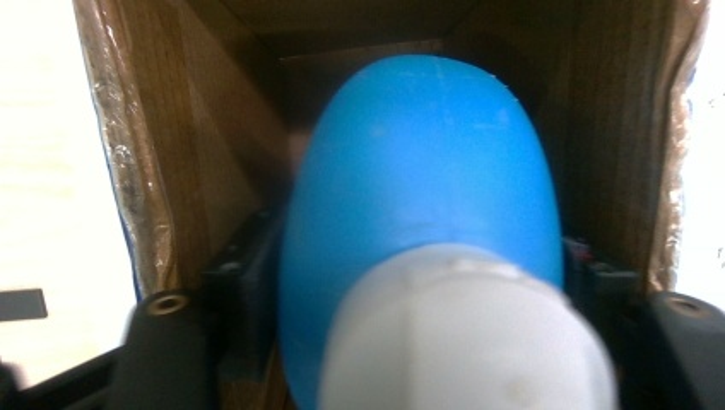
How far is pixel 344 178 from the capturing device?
0.075m

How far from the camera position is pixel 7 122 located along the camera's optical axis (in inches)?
8.99

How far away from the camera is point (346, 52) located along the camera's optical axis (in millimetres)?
216

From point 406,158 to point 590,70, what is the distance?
0.053m

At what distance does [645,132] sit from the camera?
7.3 cm

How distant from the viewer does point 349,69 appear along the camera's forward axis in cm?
21.9

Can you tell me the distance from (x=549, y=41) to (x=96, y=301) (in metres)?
0.297

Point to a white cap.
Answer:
(465,333)

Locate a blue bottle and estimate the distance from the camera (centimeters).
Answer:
(423, 180), 7.3 centimeters

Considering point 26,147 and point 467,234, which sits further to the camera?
point 26,147

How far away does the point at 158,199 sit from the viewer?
58mm

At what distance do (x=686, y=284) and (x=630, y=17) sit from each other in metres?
0.260

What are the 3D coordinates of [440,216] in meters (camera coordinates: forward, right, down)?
(0.072, 0.015, 0.002)

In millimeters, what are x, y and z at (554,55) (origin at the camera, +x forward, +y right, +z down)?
(103, 54, -42)

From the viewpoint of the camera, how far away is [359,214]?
0.072 metres

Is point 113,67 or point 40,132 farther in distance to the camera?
point 40,132

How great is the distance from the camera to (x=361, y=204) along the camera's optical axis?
7.3 cm

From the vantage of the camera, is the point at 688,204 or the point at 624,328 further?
the point at 688,204

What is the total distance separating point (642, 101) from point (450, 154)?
3.9 centimetres
